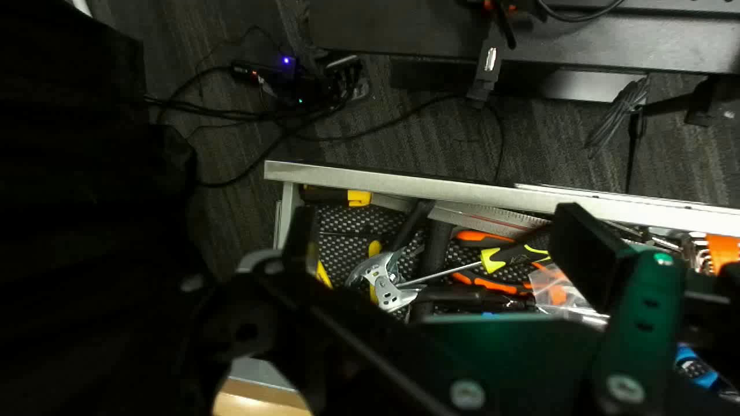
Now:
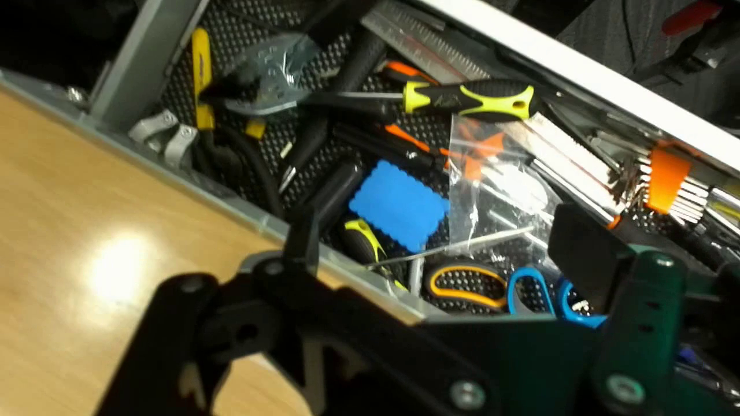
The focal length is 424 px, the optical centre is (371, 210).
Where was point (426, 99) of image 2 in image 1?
[502, 263]
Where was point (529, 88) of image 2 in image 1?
hidden
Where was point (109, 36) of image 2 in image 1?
[186, 182]
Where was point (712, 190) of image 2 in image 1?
out of view
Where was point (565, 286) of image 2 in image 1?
hidden
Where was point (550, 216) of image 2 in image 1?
hidden
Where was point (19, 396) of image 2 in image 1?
out of view
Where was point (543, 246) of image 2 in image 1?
hidden
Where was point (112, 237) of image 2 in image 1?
out of view
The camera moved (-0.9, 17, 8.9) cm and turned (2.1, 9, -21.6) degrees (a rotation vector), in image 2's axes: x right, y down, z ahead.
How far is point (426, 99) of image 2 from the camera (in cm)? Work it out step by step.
Same point in image 1: (502, 263)
Lens distortion: small
Corrected for the turn = (502, 263) rotated by (-2.1, -9, 21.6) degrees = (404, 308)
Shift in y = 308 − 99 = 209 px
Pixels from centre = 308 − 210 = 98 px
Depth = (focal length × move down − pixels from centre × move ahead) / shift = (424 × 17 − 98 × 8.9) / 209 = (7208 − 872.2) / 209 = 6335.8 / 209 = 30.3 cm
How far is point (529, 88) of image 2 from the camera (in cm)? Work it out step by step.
Same point in image 1: hidden, so can't triangulate
Estimated depth ≈ 29.1 cm
